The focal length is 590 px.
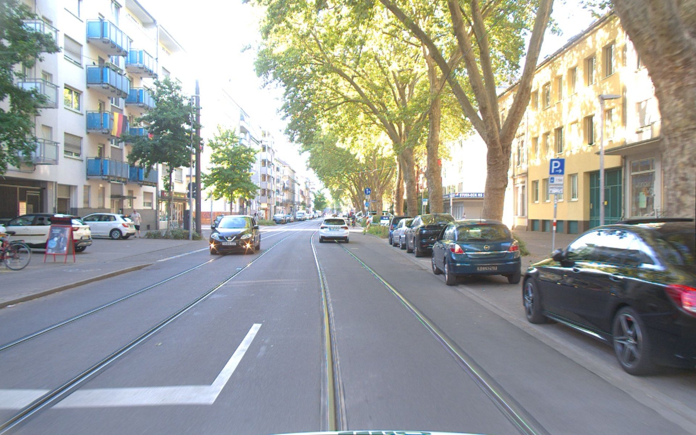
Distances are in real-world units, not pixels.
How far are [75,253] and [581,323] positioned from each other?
16561mm

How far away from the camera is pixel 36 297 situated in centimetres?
1095

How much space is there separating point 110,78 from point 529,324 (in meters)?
35.2

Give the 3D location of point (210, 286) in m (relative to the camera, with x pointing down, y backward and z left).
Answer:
(1.55, -13.01, 3.18)

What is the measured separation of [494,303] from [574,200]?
106 ft

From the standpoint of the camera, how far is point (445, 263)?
45.8ft

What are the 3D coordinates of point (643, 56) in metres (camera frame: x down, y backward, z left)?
(-2.36, -9.17, -4.55)

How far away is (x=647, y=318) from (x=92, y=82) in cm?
3780

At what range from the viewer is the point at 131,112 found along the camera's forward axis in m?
44.7

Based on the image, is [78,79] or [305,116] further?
[305,116]

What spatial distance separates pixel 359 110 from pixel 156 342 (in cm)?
4626

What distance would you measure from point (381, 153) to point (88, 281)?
60013 mm

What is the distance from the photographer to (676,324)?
5122 mm

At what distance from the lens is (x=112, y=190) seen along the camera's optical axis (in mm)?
41099

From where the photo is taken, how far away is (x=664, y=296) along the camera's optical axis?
206 inches

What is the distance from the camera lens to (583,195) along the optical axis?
38384mm

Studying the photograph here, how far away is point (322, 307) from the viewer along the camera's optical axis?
9934mm

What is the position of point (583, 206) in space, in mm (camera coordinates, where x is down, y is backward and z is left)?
(-497, -38426, -15050)

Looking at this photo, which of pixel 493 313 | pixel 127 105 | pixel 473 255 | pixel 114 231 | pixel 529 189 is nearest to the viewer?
pixel 493 313

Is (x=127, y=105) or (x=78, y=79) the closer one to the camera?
(x=78, y=79)

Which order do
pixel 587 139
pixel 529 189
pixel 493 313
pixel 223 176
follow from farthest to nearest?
pixel 223 176, pixel 529 189, pixel 587 139, pixel 493 313

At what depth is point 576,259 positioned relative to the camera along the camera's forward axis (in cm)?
751

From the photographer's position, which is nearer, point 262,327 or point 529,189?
point 262,327
